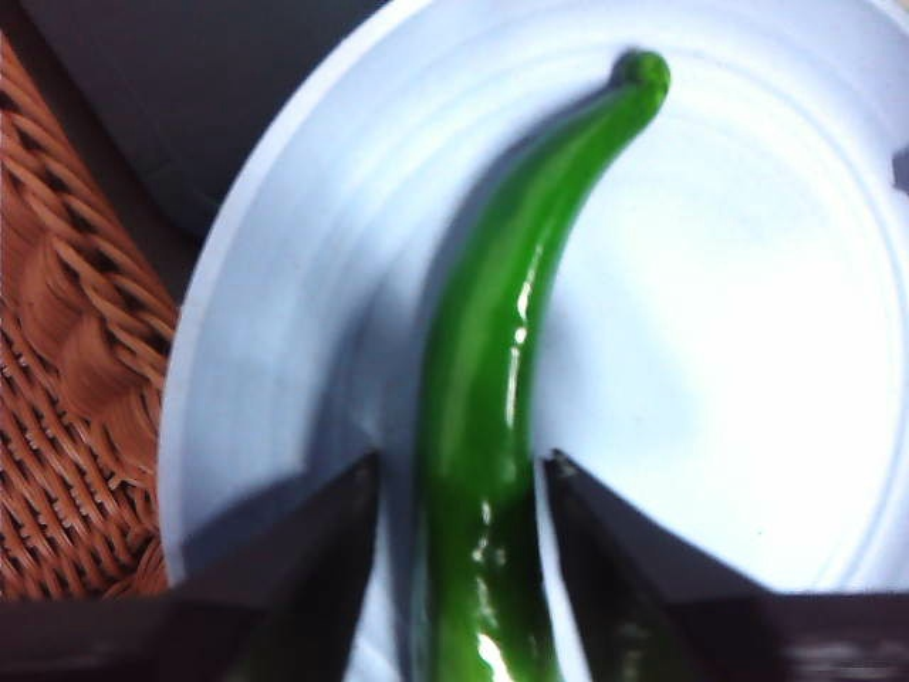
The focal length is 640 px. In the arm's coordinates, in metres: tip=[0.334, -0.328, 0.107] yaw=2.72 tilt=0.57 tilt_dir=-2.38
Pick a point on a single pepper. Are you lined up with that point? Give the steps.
Single pepper: at (490, 368)
Going straight down, the gripper lands at: (464, 472)
Error right in the picture ≈ 0.003 m
Error up in the picture ≈ 0.020 m
Picture right, in the arm's axes = (cos(yaw), sin(yaw)) = (cos(2.72), sin(2.72)) = (-0.912, 0.409)
Picture up, in the arm's axes = (-sin(yaw), cos(yaw)) = (-0.409, -0.912)
Move = error right × picture right + error up × picture up = 0.003 × (-0.912, 0.409) + 0.020 × (-0.409, -0.912) = (-0.011, -0.017) m
Target = tip + move = (0.334, -0.328) + (-0.011, -0.017) = (0.323, -0.345) m
Length of the move = √((-0.011)² + (-0.017)²) = 0.02025 m
Lined up (within 0.02 m)? 0.02025 ≥ 0.02, so no
